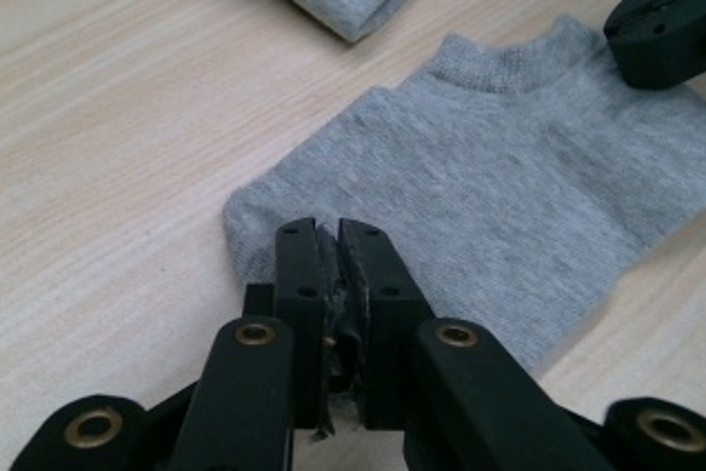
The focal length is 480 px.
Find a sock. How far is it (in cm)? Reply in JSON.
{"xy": [527, 183], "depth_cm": 13.2}
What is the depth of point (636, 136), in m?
0.136
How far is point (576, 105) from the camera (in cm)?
14.4
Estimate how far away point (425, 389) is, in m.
0.066
